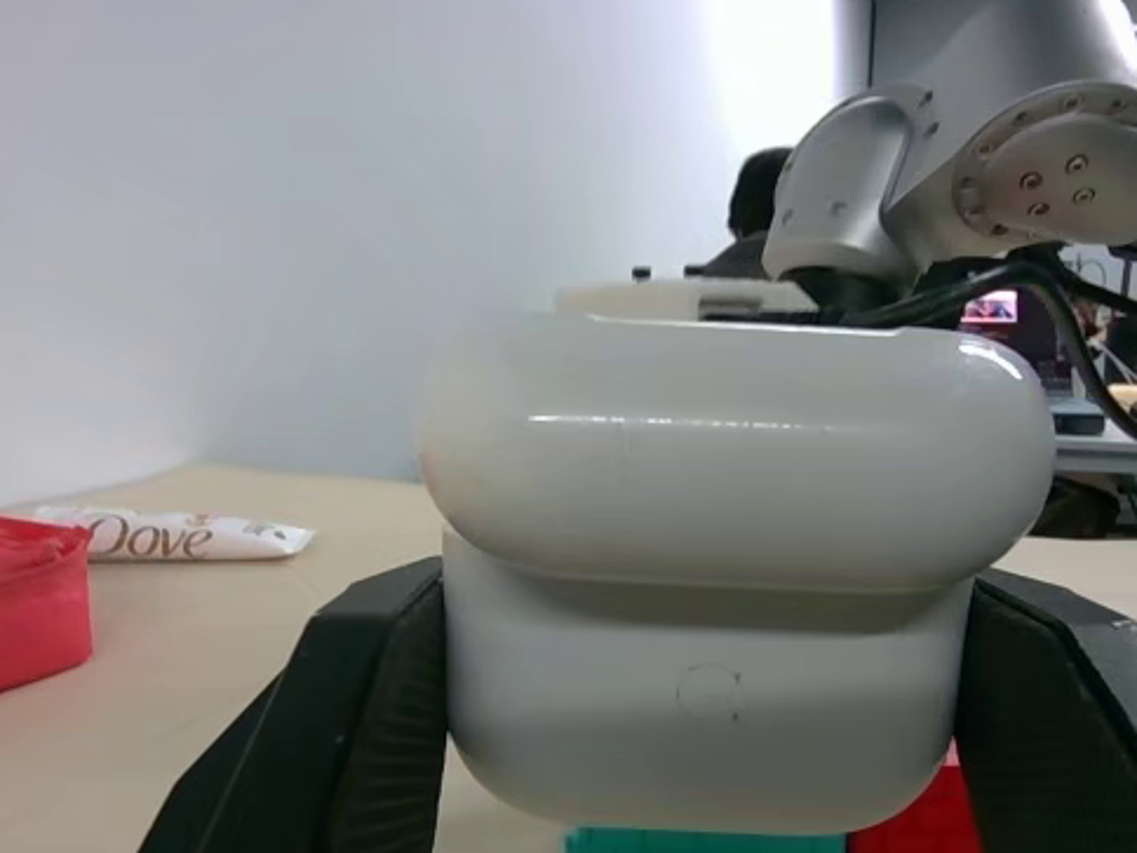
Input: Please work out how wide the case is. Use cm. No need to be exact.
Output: 5 cm
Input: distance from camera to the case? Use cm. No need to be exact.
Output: 8 cm
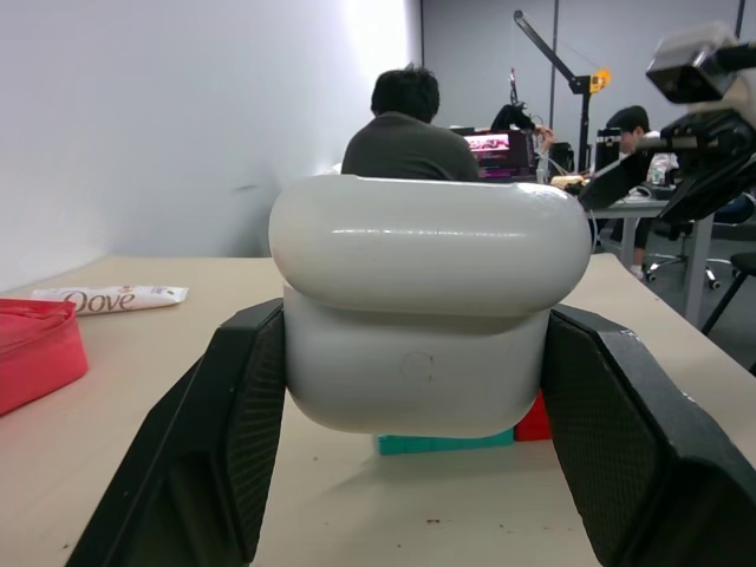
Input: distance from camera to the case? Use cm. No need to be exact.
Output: 8 cm
